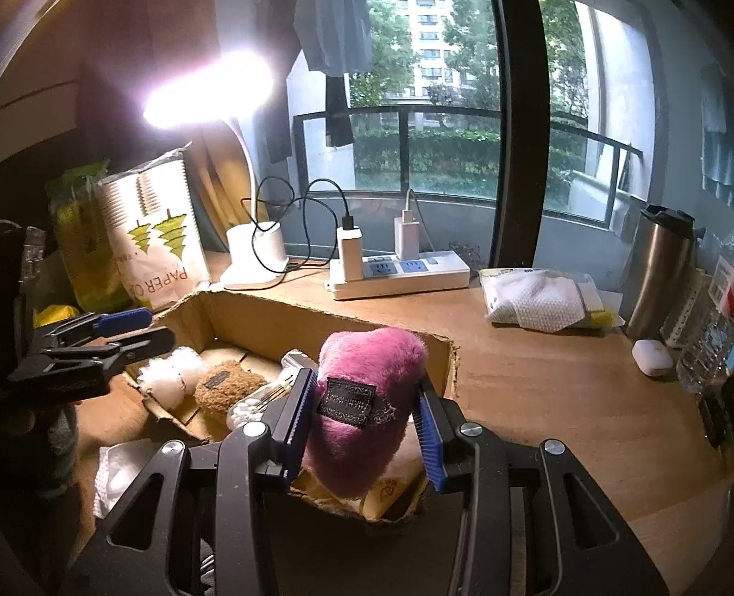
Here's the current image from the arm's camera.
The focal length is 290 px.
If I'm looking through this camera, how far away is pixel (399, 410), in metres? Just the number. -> 0.101
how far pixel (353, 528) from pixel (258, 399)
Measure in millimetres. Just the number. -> 110
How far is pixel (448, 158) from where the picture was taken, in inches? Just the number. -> 17.5
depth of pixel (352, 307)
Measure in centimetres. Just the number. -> 35.1
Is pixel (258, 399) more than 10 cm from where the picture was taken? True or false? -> True.
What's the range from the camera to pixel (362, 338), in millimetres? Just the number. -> 119
